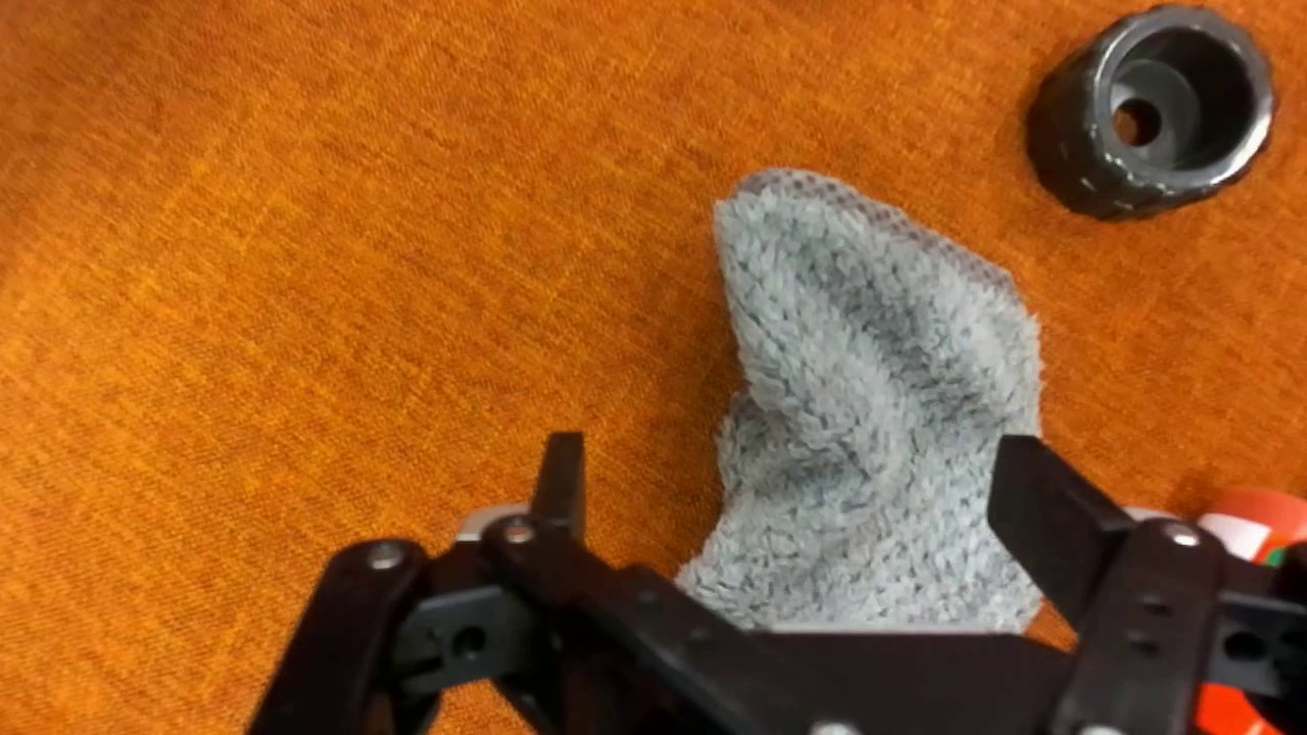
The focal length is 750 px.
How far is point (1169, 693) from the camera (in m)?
0.076
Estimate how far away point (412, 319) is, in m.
0.237
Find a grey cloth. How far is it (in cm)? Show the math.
Pixel: (883, 409)
Endpoints: (733, 398), (1039, 403)
Size in pixels = √((1039 - 733)² + (403 - 398)²) = 306 px
Physical size ≈ 8.6 cm
Depth = focal length × physical size / size in pixels = 750 × 8.6 / 306 = 21.1 cm
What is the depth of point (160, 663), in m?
0.237
